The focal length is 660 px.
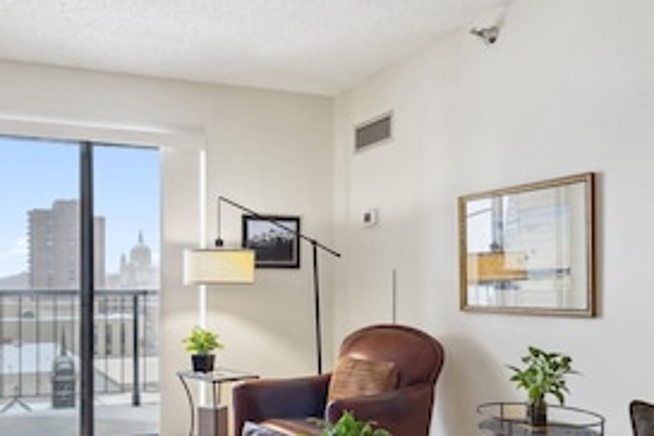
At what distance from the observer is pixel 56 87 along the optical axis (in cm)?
412

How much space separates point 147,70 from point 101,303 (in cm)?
161

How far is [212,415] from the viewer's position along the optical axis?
3.72 m

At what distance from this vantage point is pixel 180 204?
14.9 ft

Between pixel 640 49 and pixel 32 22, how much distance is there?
289 centimetres

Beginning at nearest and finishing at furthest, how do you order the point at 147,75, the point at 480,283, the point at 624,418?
the point at 624,418 < the point at 480,283 < the point at 147,75

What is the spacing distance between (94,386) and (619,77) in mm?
3443

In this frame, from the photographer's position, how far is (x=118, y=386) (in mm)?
4581

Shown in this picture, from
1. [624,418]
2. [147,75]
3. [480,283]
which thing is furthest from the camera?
[147,75]

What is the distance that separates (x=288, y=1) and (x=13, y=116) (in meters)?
1.88

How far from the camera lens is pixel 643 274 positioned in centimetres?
297

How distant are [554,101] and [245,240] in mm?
2191

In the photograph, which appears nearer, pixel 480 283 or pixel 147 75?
pixel 480 283

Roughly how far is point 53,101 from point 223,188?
1.28 metres

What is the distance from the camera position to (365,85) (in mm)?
4824

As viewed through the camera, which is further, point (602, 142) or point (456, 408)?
point (456, 408)

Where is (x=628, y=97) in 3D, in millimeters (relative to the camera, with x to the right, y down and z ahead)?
(1212, -476, 3100)

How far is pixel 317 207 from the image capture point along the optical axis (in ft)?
16.4

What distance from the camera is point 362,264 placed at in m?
4.68

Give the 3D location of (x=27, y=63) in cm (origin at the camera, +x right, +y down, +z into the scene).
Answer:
(-192, -98, 405)

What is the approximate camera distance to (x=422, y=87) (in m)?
4.27

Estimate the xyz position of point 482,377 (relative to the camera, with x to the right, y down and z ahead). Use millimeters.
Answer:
(801, 867, 3638)
